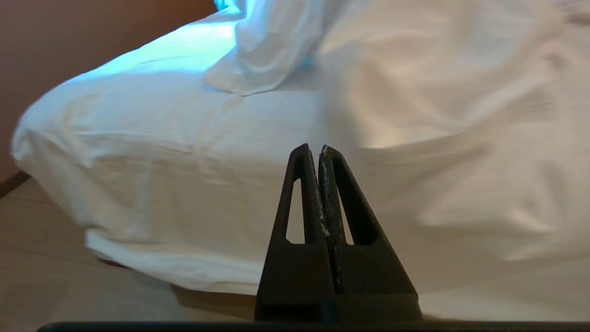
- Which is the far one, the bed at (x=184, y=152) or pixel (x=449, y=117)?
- The bed at (x=184, y=152) is deeper.
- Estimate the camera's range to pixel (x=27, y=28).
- Roughly 114.4 centimetres from the viewpoint.
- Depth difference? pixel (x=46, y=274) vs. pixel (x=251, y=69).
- That's about 39.3 centimetres.
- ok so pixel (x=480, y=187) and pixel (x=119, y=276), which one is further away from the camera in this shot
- That's pixel (x=119, y=276).
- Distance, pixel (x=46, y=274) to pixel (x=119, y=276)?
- That's roughly 21.7 centimetres.
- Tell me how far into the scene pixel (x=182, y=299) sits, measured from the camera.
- 76.7 centimetres, roughly.
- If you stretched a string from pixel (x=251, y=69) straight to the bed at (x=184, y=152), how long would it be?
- It's about 16.5 centimetres.
